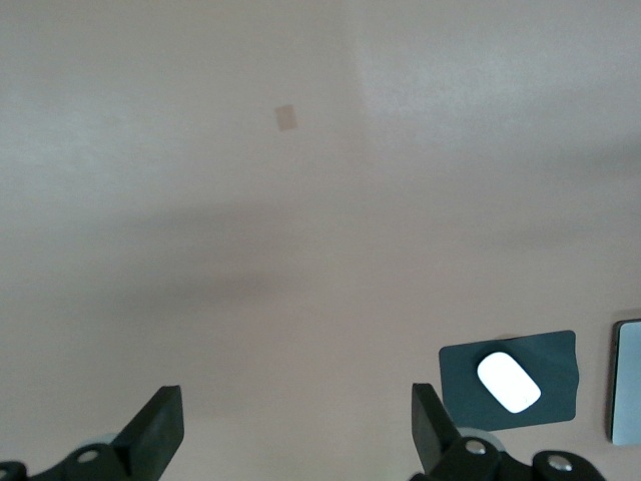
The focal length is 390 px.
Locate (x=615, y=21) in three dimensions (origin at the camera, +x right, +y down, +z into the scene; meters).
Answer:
(0.353, -0.270, 0.468)

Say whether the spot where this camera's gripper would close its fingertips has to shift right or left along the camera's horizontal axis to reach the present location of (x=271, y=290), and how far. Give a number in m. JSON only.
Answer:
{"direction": "left", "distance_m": 0.063}

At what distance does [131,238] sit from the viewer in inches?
21.04

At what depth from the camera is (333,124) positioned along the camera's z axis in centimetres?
49.8

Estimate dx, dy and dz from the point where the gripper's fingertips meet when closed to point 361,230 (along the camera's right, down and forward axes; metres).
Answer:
(0.062, -0.081, 0.369)

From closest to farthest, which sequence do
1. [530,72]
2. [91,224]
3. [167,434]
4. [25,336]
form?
1. [167,434]
2. [530,72]
3. [91,224]
4. [25,336]

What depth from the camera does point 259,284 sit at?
0.552 m

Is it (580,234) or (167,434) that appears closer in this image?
(167,434)

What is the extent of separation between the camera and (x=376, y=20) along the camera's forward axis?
18.36 inches

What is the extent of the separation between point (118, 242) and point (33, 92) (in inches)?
8.29

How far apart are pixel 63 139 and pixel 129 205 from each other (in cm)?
11.5

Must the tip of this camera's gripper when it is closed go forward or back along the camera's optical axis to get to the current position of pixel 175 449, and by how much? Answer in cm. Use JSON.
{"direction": "back", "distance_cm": 2.5}

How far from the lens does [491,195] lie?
521mm

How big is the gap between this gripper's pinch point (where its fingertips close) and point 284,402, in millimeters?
476

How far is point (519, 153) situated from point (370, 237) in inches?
8.84

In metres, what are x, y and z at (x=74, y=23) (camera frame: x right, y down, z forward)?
(-0.301, -0.267, 0.465)

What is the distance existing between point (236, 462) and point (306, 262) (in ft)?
1.187

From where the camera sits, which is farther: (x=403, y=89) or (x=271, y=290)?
(x=271, y=290)

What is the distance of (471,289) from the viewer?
555 millimetres

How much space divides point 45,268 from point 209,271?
0.233 metres

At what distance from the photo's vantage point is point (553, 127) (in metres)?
0.499

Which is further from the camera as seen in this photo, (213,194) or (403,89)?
(213,194)

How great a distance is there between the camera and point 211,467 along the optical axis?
2.070 feet

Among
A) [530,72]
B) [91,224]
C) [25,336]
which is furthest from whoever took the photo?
[25,336]

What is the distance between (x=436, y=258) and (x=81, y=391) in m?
0.573

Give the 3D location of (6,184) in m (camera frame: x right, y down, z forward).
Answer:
(-0.424, -0.080, 0.514)

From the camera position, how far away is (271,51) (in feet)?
1.558
